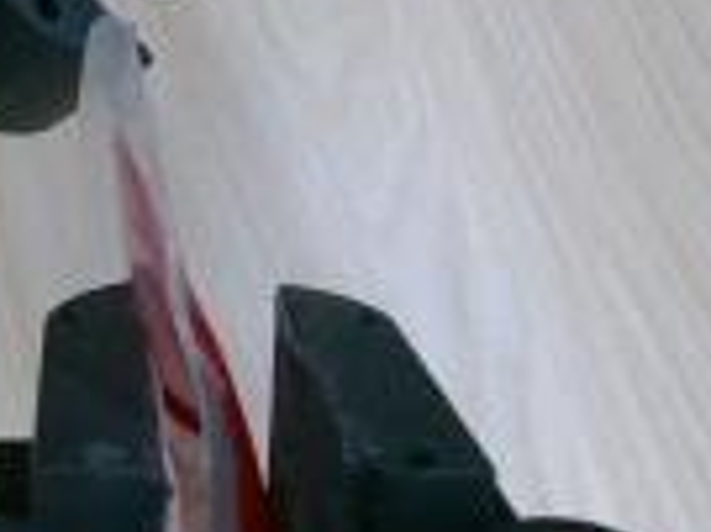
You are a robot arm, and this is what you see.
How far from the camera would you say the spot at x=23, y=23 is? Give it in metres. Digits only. 0.106
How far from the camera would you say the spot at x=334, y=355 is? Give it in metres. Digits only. 0.091
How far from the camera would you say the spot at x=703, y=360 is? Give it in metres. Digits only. 0.333
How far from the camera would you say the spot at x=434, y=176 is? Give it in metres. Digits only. 0.334
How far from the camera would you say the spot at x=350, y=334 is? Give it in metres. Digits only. 0.095
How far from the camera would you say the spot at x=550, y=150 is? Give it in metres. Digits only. 0.348
